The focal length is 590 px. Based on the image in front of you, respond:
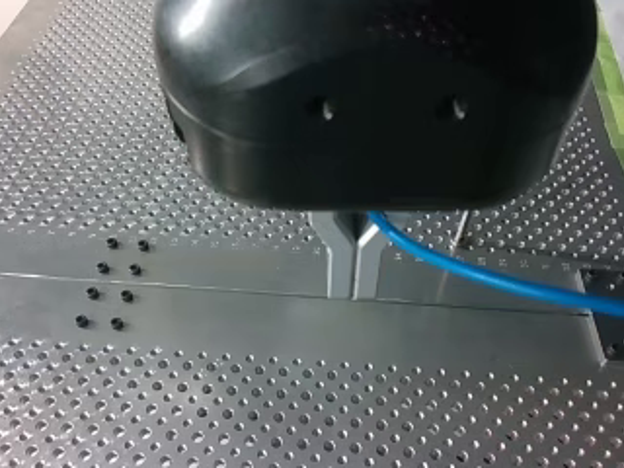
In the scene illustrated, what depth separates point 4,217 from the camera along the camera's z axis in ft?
1.951

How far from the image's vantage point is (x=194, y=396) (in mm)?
469

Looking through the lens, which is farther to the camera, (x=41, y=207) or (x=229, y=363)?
(x=41, y=207)

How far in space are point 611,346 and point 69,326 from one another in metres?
0.463

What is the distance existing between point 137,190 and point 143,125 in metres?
0.109

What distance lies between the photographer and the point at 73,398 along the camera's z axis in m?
0.465

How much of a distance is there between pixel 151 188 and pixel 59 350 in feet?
0.663

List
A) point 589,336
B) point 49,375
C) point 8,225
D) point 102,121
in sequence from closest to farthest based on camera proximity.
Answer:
1. point 49,375
2. point 589,336
3. point 8,225
4. point 102,121

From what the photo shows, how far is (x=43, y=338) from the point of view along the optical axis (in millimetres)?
501

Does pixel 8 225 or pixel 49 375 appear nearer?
pixel 49 375

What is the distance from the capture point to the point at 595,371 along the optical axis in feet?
1.621

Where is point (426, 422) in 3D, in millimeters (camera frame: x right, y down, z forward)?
(89, 147, 459)

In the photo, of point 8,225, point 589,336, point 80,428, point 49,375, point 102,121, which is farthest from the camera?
point 102,121

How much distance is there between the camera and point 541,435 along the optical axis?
18.01 inches

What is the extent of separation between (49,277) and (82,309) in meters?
0.052

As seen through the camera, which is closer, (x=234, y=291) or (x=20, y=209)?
(x=234, y=291)

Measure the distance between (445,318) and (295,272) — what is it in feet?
0.471

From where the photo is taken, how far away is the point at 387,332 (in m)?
0.514

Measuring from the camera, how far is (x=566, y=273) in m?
0.564

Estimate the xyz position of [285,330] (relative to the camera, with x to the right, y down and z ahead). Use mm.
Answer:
(-23, 84, 513)

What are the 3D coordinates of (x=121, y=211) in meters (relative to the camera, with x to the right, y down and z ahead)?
(-0.194, -0.023, 0.605)

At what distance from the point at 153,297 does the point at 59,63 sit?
414 mm

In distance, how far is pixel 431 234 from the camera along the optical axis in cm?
59.4
